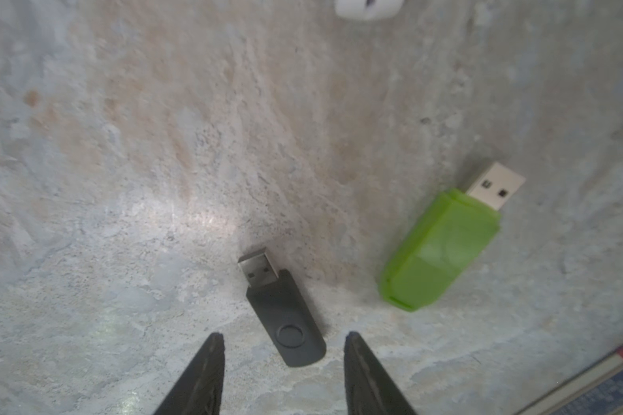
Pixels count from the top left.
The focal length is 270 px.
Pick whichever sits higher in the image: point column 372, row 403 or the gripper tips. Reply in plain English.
The gripper tips are higher in the image.

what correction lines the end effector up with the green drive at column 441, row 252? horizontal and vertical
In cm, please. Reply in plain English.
Move 5.2 centimetres to the right and 3.1 centimetres up.

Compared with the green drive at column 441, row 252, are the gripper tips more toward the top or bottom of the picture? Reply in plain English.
The gripper tips are closer to the bottom edge than the green drive at column 441, row 252.

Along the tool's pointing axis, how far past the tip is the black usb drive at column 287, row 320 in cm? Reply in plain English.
Something like 1.2 centimetres.

